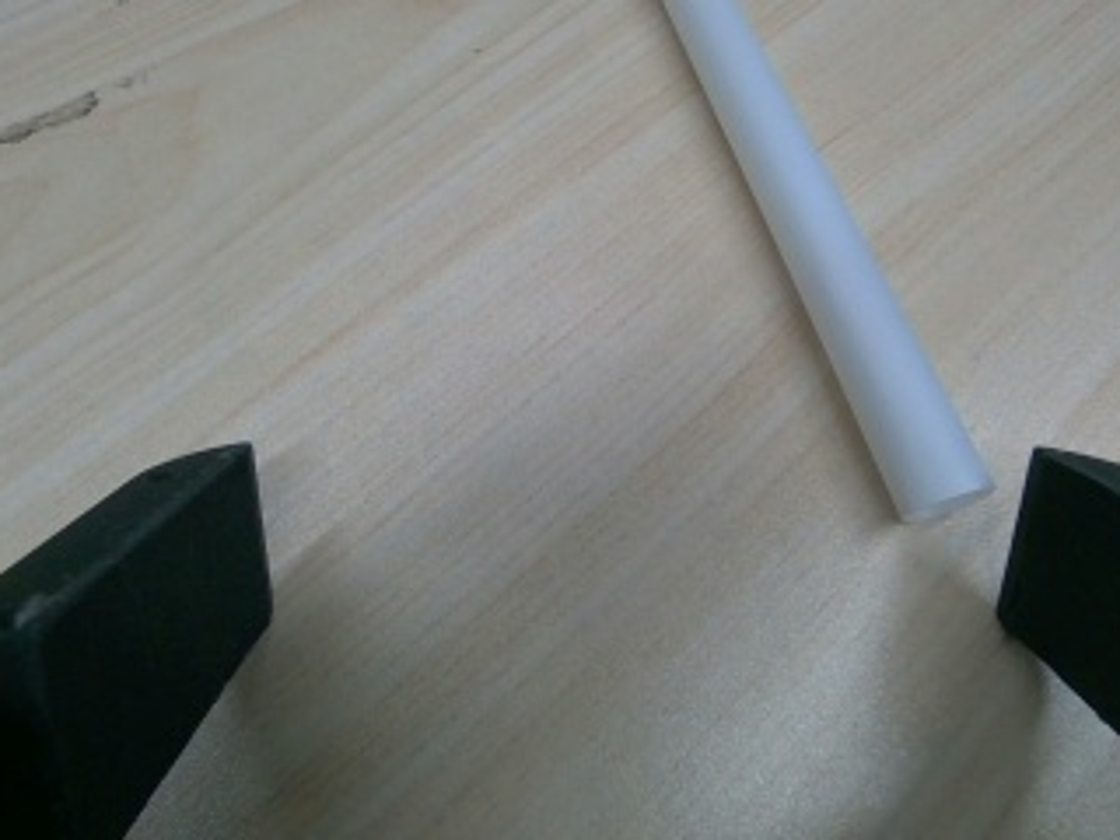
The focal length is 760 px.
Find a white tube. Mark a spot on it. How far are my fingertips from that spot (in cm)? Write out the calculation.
Where the fingertips would meet: at (632, 470), depth ~ 11.4 cm
White tube: at (929, 463), depth ~ 9.9 cm
Forward = object depth - fingertip depth = 9.9 - 11.4 = -1.5 cm
Right of the fingertips ~ 3.8 cm
Down from the fingertips ~ -0.2 cm
Total distance = sqrt(forward**2 + right**2 + down**2) = sqrt((-1.5)**2 + 3.8**2 + (-0.2)**2) = 4.1 cm
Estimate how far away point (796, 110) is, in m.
0.141
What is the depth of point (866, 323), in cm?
10.8
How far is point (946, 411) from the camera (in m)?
0.102
